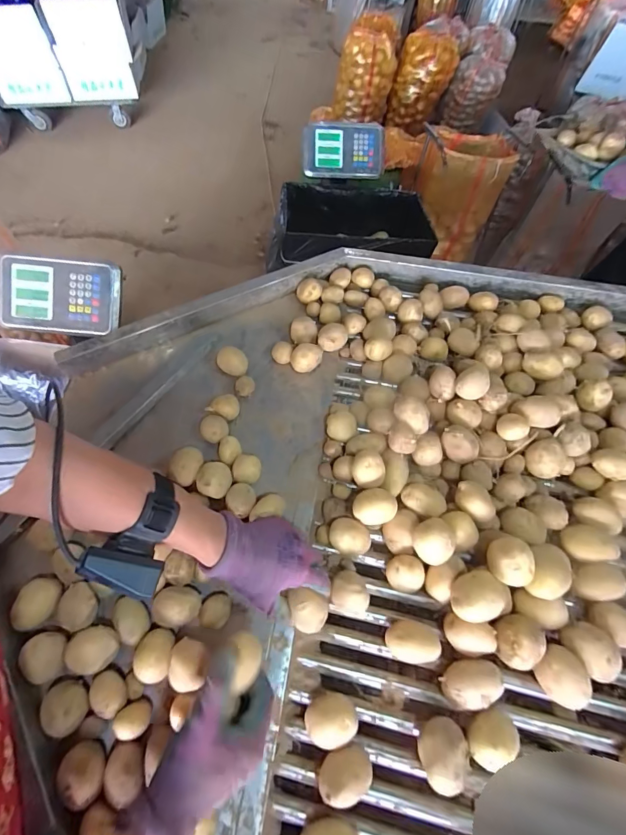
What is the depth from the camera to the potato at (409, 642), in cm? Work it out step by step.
Edges: (385, 642), (441, 642)
Real span across the view ≈ 6.5 cm
Apparent span = 441 − 385 = 56 px
Focal length ≈ 390 px
Distance = focal length × real span ÷ apparent span = 390 × 6.5 ÷ 56 = 45.3 cm
